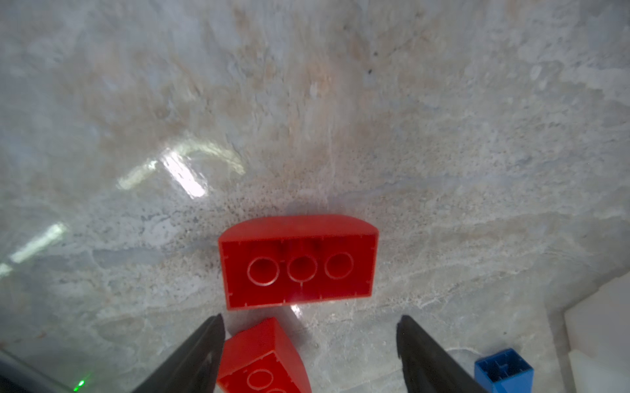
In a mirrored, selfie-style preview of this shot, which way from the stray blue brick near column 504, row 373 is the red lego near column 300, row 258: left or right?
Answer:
right
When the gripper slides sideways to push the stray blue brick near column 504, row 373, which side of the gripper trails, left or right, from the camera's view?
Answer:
left
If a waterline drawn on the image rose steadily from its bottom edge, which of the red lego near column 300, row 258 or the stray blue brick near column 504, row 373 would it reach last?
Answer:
the red lego
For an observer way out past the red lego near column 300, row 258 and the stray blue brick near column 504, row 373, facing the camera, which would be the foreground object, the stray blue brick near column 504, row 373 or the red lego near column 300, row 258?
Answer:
the stray blue brick
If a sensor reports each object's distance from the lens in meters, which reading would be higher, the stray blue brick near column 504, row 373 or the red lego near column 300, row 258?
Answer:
the stray blue brick
